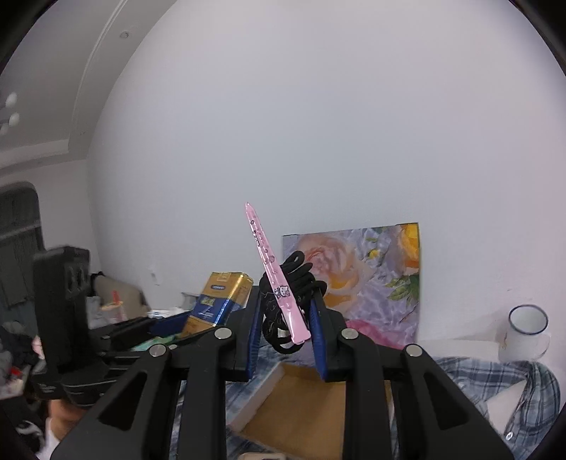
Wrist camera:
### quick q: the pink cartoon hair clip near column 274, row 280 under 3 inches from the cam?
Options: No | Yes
No

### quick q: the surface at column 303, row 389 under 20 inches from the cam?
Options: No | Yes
Yes

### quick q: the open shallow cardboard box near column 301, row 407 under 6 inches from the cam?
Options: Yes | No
No

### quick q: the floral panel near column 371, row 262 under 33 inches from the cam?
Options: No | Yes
Yes

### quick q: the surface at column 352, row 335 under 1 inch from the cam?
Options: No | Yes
No

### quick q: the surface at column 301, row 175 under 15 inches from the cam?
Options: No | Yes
No

